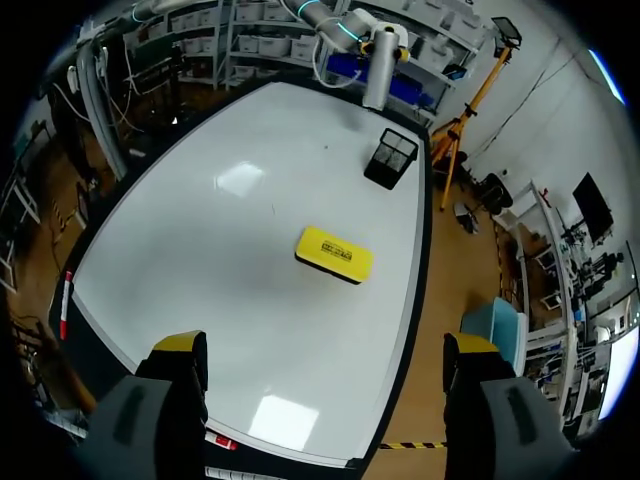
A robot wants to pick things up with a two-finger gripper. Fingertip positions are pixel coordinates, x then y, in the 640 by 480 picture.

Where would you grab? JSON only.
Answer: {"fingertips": [[372, 150], [409, 171]]}

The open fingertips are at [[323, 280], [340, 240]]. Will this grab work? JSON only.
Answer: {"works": true}

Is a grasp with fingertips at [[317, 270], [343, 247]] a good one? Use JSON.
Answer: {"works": false, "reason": "too_narrow"}

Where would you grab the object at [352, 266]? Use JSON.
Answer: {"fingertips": [[329, 288], [351, 240]]}

